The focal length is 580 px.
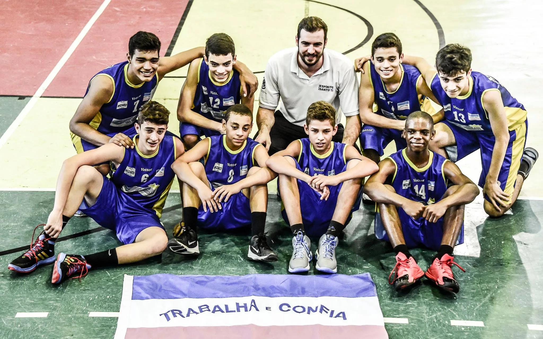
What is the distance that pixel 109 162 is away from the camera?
14.5 ft

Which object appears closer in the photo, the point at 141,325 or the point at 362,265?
the point at 141,325

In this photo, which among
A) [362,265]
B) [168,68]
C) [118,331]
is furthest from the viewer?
[168,68]

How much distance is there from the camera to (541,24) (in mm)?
8594

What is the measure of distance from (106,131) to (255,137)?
4.08 feet

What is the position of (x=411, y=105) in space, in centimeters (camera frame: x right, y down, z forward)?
(117, -54, 479)

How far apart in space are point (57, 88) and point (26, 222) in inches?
107

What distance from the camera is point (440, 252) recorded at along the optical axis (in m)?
3.92

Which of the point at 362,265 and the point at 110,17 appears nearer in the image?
the point at 362,265

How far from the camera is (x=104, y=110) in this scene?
466 cm

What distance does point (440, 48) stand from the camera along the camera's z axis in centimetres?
762

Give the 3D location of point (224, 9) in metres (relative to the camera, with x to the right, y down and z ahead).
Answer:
(-0.76, -2.57, 9.24)

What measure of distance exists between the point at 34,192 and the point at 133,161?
1223mm

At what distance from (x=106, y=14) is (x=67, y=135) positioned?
12.8ft

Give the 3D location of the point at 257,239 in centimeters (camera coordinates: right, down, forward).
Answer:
(-10, 50, 405)

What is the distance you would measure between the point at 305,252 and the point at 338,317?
0.63 metres

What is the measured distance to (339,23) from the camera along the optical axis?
28.6 feet

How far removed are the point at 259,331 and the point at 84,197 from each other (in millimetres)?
1623

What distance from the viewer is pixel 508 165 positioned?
461cm

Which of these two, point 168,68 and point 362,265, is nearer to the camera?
point 362,265

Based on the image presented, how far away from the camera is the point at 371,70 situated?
4.86 m

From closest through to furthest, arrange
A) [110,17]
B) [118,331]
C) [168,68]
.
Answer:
1. [118,331]
2. [168,68]
3. [110,17]

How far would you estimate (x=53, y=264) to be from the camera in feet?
12.9
